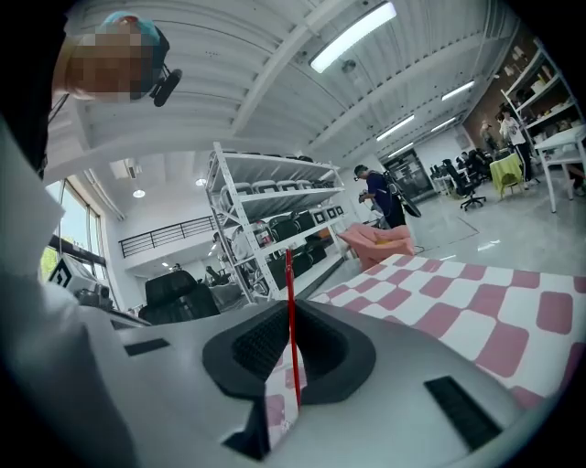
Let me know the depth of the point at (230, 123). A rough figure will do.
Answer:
Approximately 1.7 m.
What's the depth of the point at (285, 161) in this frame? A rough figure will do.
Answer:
It's about 1.5 m away.
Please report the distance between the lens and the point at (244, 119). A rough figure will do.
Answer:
Its depth is about 1.5 m.
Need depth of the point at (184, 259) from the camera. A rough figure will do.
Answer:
Roughly 5.7 m from the viewpoint.
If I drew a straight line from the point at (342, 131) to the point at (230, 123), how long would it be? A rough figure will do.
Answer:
My estimate is 2.7 m.
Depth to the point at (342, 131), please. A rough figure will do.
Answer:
2.9 m from the camera.
